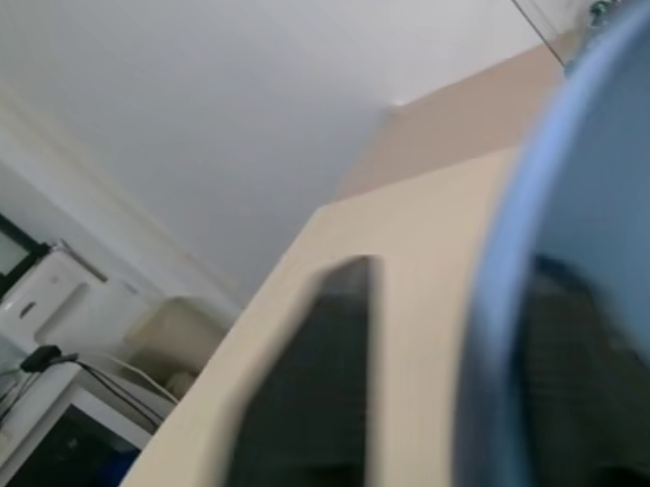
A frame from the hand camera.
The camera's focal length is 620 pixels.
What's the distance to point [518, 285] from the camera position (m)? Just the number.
0.08
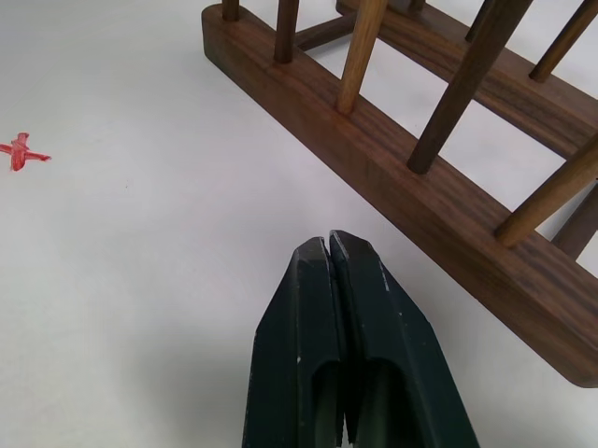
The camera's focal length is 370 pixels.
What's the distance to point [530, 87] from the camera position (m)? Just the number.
0.18
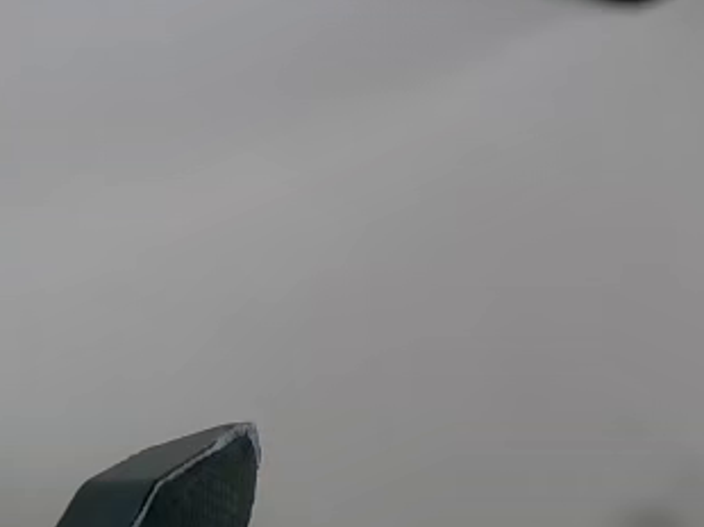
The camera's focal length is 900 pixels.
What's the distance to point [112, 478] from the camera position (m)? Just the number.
0.08
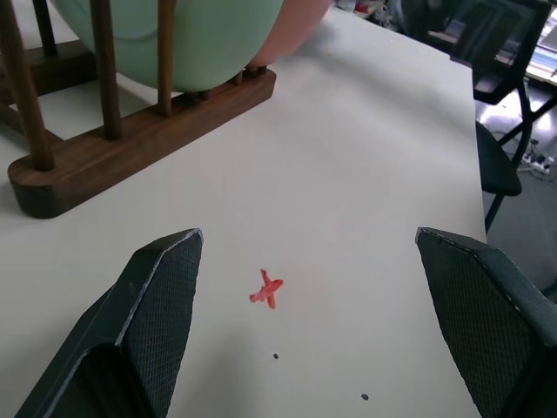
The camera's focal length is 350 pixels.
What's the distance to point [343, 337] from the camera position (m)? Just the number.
0.15
